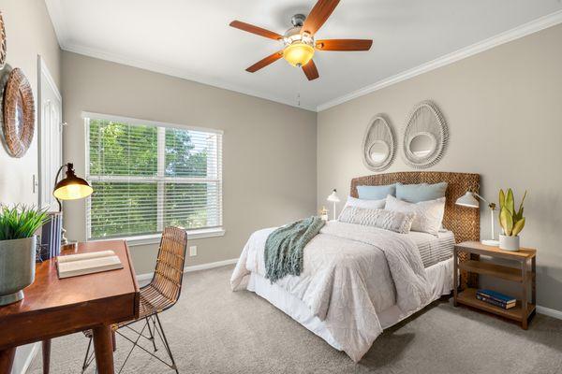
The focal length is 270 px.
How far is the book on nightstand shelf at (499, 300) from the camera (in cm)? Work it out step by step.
Endpoints: (476, 292), (516, 306)
Physical span ≈ 38.4 cm
Apparent span = √((516 - 476)² + (306 - 292)²) = 42 px
Depth = focal length · physical span / apparent span = 270 · 38.4 / 42 = 246.9 cm
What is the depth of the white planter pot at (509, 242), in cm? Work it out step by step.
Endpoints: (499, 242), (519, 242)
Physical span ≈ 17.8 cm
Apparent span = 519 - 499 = 20 px
Depth = focal length · physical span / apparent span = 270 · 17.8 / 20 = 240.3 cm
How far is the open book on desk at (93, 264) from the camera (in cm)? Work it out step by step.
Endpoints: (56, 268), (119, 258)
Physical span ≈ 32.6 cm
Apparent span = √((119 - 56)² + (268 - 258)²) = 64 px
Depth = focal length · physical span / apparent span = 270 · 32.6 / 64 = 137.5 cm
